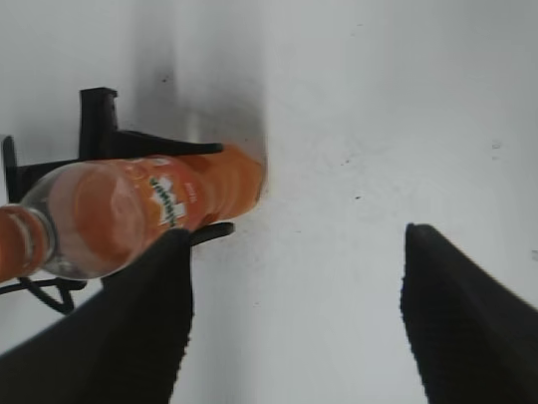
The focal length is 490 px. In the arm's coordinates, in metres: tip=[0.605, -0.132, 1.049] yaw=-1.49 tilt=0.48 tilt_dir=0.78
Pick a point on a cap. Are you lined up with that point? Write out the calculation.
Cap: pixel (14, 233)
Where the gripper would land: (402, 175)
Offset right in the image ≈ -0.128 m
Offset up in the image ≈ -0.007 m
Image right, in the arm's axes = (cos(yaw), sin(yaw)) = (cos(-1.49), sin(-1.49)) = (0.081, -0.997)
Image up, in the arm's axes = (-sin(yaw), cos(yaw)) = (0.997, 0.081)
Move = offset right × image right + offset up × image up = -0.128 × (0.081, -0.997) + (-0.007) × (0.997, 0.081) = (-0.017, 0.127) m
Goal = tip + move = (0.605, -0.132) + (-0.017, 0.127) = (0.588, -0.005) m
Distance to move = √((-0.017)² + 0.127²) = 0.128 m
Lined up (within 0.02 m)? 0.128 ≥ 0.02, so no
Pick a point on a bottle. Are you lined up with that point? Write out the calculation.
Bottle: pixel (92, 215)
Where the gripper would land: (402, 175)
Offset right in the image ≈ -0.123 m
Offset up in the image ≈ -0.005 m
Image right, in the arm's axes = (cos(yaw), sin(yaw)) = (cos(-1.49), sin(-1.49)) = (0.081, -0.997)
Image up, in the arm's axes = (-sin(yaw), cos(yaw)) = (0.997, 0.081)
Move = offset right × image right + offset up × image up = -0.123 × (0.081, -0.997) + (-0.005) × (0.997, 0.081) = (-0.015, 0.122) m
Goal = tip + move = (0.605, -0.132) + (-0.015, 0.122) = (0.590, -0.010) m
Distance to move = √((-0.015)² + 0.122²) = 0.123 m
Lined up (within 0.02 m)? 0.123 ≥ 0.02, so no
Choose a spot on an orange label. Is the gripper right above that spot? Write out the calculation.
Orange label: pixel (168, 189)
Where the gripper would land: (402, 175)
Offset right in the image ≈ -0.112 m
Offset up in the image ≈ 0.002 m
Image right, in the arm's axes = (cos(yaw), sin(yaw)) = (cos(-1.49), sin(-1.49)) = (0.081, -0.997)
Image up, in the arm's axes = (-sin(yaw), cos(yaw)) = (0.997, 0.081)
Move = offset right × image right + offset up × image up = -0.112 × (0.081, -0.997) + 0.002 × (0.997, 0.081) = (-0.007, 0.112) m
Goal = tip + move = (0.605, -0.132) + (-0.007, 0.112) = (0.598, -0.020) m
Distance to move = √((-0.007)² + 0.112²) = 0.112 m
Lined up (within 0.02 m)? 0.112 ≥ 0.02, so no
